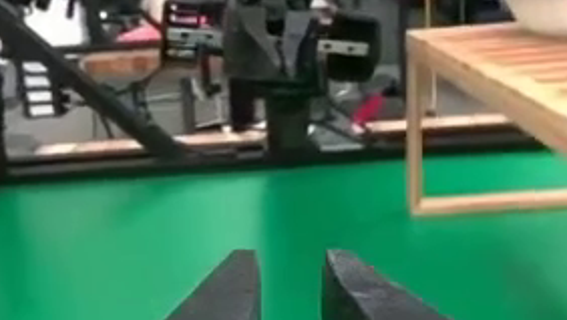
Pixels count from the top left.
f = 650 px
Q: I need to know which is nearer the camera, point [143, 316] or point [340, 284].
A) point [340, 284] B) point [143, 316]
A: A
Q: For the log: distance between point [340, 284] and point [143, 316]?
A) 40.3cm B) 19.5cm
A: A
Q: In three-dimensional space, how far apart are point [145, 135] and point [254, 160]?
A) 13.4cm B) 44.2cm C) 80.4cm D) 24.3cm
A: A
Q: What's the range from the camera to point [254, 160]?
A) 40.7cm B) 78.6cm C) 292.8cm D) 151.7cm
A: B
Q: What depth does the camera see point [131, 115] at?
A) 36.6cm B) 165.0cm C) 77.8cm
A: C
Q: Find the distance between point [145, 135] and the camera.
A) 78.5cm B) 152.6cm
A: A
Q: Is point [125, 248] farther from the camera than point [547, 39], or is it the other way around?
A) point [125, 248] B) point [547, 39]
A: A
